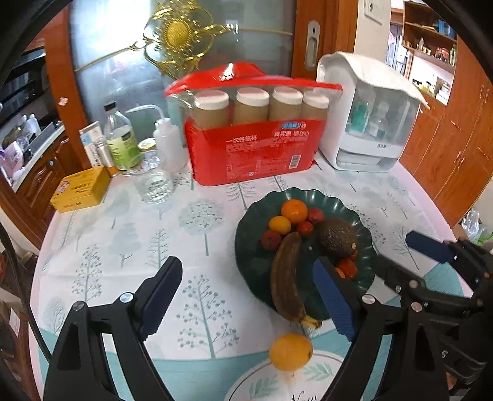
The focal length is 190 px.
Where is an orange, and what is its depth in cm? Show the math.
Location: (295, 210)
Opposite edges: (284, 202), (305, 219)
Apparent size = sqrt((305 - 284)^2 + (219 - 202)^2) = 27 px
Real size ≈ 4.7 cm
Distance = focal length * real size / apparent size = 190 * 4.7 / 27 = 33.1 cm
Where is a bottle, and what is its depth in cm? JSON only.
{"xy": [119, 131], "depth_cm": 34.7}
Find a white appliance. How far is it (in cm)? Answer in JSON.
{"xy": [370, 123], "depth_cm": 35.4}
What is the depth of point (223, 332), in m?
0.217
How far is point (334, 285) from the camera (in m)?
0.083
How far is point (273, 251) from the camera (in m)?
0.296
